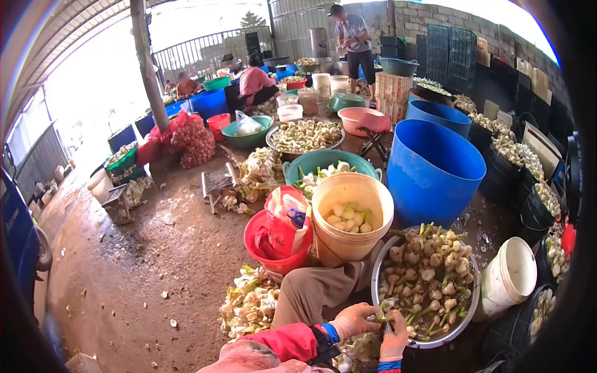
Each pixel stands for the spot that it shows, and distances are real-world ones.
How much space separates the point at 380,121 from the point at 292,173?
770 mm

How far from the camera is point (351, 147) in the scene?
5.956 feet

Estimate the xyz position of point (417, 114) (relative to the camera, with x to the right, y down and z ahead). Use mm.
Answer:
(909, -480, 1085)

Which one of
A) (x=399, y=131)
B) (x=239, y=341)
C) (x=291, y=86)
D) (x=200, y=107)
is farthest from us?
(x=291, y=86)

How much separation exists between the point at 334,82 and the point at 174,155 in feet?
7.858

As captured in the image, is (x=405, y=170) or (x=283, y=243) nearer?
(x=283, y=243)

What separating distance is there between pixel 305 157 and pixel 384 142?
3.271ft

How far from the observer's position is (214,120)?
6.739 ft

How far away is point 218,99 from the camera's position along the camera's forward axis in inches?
97.68

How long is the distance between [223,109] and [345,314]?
2938mm

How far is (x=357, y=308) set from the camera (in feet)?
1.235

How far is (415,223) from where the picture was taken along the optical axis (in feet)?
2.785

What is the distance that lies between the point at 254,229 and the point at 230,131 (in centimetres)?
147.7

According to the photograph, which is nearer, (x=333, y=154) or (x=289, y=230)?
(x=289, y=230)

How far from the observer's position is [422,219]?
80.0 centimetres

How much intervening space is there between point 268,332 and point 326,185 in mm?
586

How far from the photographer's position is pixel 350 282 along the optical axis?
57.5 cm

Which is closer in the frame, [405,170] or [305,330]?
[305,330]

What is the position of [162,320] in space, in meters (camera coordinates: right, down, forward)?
(-0.675, 0.728, 0.625)

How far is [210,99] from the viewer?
240.5 centimetres

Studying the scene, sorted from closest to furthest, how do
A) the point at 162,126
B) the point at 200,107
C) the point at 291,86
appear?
the point at 162,126
the point at 200,107
the point at 291,86

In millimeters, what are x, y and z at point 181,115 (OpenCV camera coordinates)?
(-1011, -607, 1475)

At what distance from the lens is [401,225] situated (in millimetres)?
932
